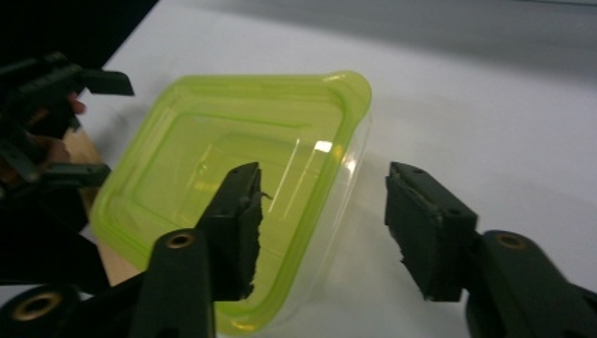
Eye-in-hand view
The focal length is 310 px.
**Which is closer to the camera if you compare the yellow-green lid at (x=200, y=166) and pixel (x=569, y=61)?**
pixel (x=569, y=61)

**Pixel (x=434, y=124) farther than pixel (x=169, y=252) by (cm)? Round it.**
9

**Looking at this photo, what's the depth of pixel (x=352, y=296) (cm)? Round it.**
14

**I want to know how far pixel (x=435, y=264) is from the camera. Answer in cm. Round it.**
7

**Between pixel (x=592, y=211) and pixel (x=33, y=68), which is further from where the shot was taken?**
pixel (x=33, y=68)

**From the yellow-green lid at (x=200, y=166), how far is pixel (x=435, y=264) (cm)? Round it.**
19

